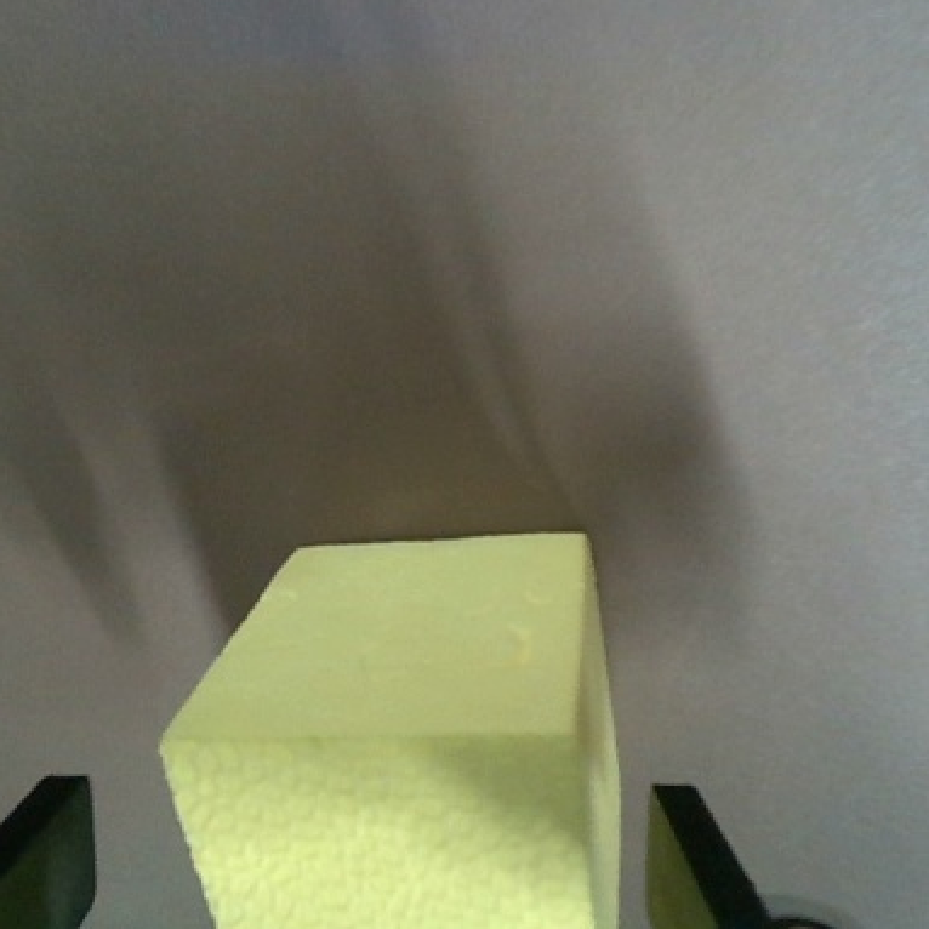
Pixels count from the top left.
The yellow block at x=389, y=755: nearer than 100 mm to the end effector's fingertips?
yes
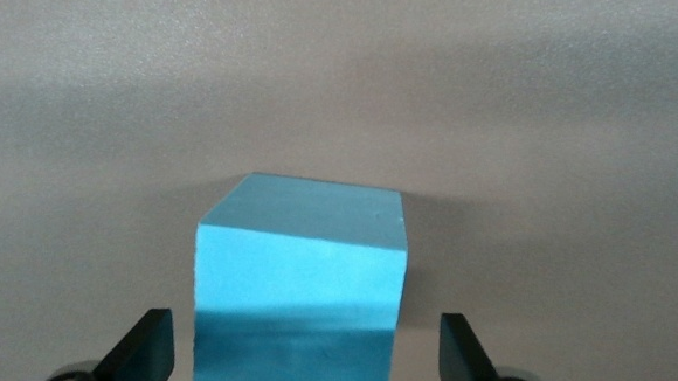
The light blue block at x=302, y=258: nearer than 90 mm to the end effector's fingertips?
yes
